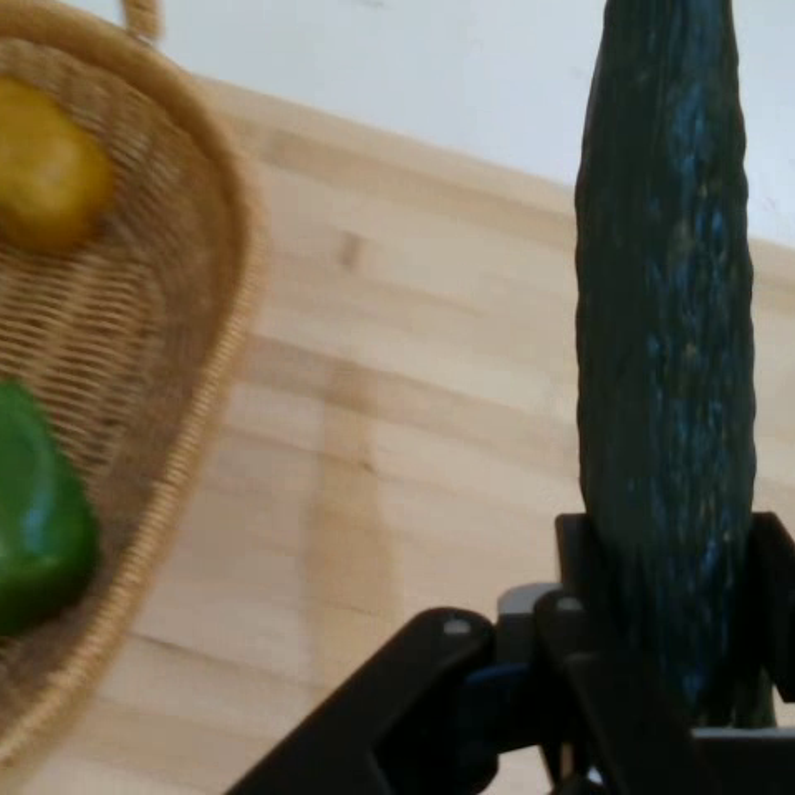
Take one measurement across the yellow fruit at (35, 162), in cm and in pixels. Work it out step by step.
Actual span ~ 6.9 cm
Edge pixels: (35, 86), (35, 252)
Span in the image = 252 - 86 = 166 px
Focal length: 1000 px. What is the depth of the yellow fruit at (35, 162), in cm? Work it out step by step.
Depth = focal length * actual span / span in the image = 1000 * 6.9 / 166 = 41.6 cm
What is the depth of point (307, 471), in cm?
44.3
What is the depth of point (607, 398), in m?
0.163
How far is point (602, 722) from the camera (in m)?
0.104
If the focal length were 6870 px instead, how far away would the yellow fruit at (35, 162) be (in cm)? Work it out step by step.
Depth = focal length * actual span / span in the image = 6870 * 6.9 / 166 = 285.6 cm
